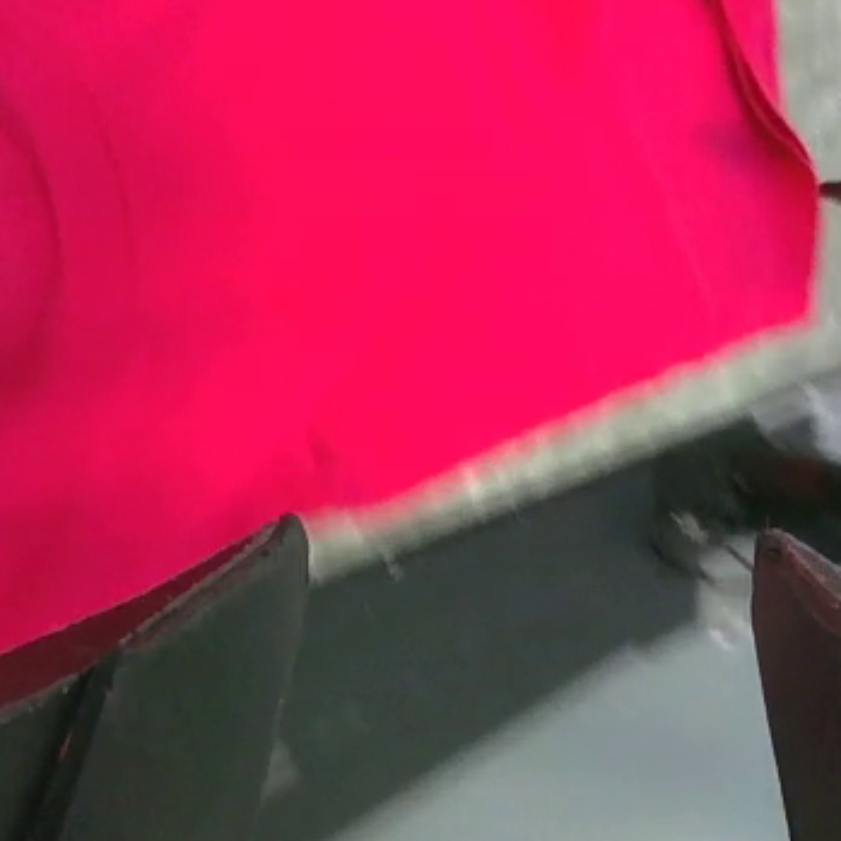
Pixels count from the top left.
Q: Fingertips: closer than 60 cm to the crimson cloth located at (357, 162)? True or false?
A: True
